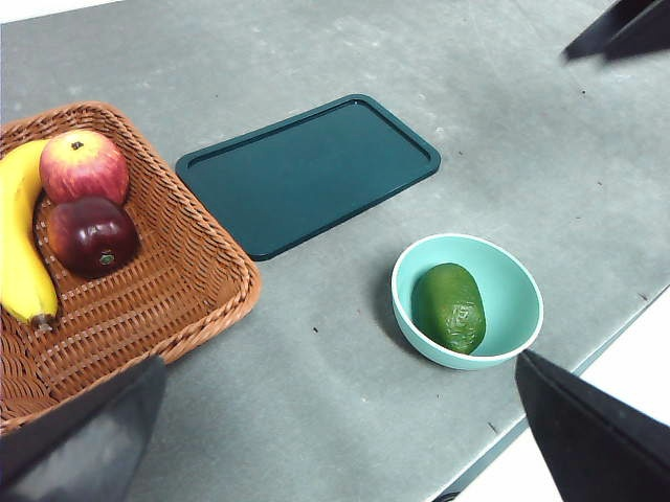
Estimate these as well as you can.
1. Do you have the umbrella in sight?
no
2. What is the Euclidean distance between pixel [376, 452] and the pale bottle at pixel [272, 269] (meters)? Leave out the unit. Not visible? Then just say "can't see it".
can't see it
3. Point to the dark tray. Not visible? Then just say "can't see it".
[309, 173]
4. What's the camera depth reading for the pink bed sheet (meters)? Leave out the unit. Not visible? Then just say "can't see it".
can't see it
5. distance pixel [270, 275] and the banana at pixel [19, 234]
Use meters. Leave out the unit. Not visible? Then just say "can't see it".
0.200
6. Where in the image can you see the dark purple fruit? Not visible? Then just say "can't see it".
[92, 234]
